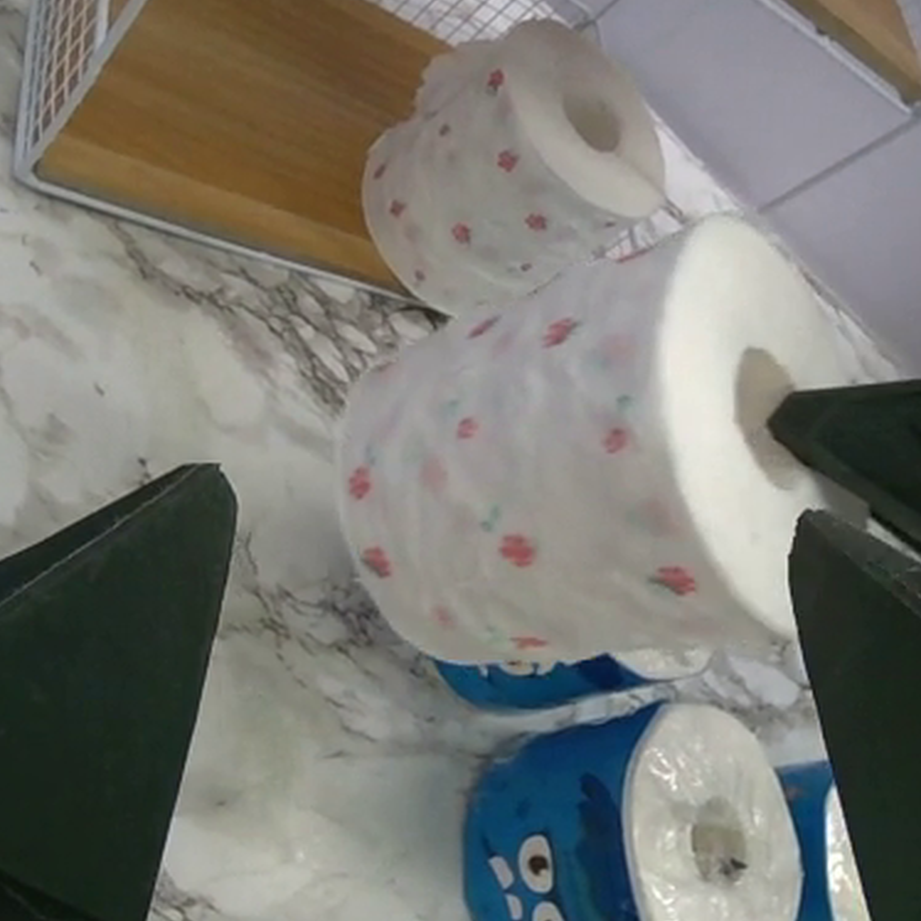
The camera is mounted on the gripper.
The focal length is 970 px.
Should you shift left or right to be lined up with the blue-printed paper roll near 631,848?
right
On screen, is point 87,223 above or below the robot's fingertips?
above
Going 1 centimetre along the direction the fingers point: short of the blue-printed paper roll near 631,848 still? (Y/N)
Y
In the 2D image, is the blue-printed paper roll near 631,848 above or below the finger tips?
below
